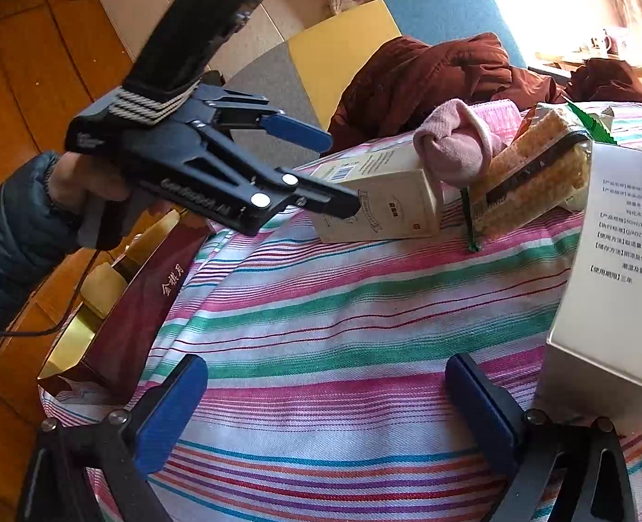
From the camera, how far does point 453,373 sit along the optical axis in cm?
9.7

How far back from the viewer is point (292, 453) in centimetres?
10.3

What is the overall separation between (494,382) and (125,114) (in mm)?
193

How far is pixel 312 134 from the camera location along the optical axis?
8.20 inches

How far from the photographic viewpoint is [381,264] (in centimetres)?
18.2

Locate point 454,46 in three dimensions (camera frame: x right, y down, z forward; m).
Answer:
(0.167, -0.276, 0.258)

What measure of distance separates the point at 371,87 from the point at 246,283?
1.224 ft

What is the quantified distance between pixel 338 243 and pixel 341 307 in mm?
73

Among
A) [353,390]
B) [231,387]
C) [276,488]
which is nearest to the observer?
[276,488]

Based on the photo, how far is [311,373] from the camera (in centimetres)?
13.7

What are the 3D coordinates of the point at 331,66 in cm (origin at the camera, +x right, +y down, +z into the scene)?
(3.2, -64.1, 78.8)

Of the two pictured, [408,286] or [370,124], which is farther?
[370,124]

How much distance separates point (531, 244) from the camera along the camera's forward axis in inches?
5.27

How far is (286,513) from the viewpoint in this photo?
0.263 feet

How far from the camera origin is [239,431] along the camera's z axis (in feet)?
0.40

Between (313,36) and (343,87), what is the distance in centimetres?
23.8

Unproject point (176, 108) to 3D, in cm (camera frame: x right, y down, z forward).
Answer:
(-7.0, -7.4, 11.1)

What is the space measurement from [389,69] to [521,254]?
1.234 feet

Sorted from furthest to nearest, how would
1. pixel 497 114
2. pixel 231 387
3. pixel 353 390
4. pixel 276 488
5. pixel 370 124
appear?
pixel 370 124
pixel 497 114
pixel 231 387
pixel 353 390
pixel 276 488

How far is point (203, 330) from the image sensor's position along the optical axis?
0.674 ft

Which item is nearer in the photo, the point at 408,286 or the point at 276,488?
the point at 276,488

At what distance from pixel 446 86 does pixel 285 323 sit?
1.114 feet

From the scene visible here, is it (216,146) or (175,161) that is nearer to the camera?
(175,161)
